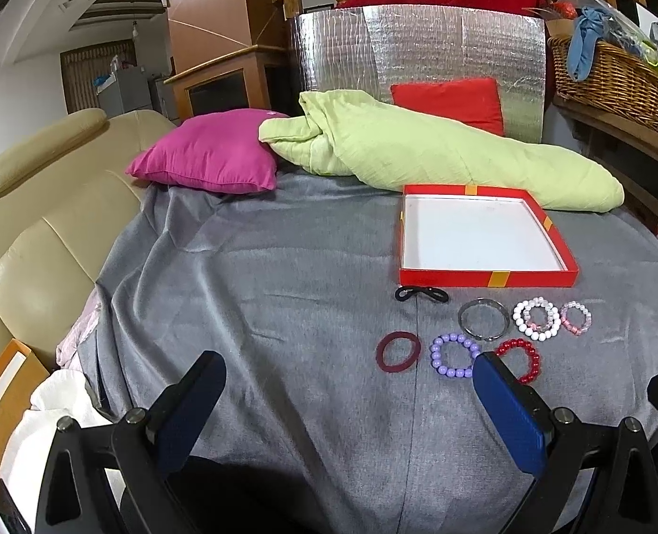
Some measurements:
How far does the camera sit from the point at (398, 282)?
roughly 390 mm
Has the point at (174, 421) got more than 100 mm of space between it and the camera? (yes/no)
no
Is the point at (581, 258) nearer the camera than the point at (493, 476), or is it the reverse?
the point at (493, 476)
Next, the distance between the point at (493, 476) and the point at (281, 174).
roughly 732 mm
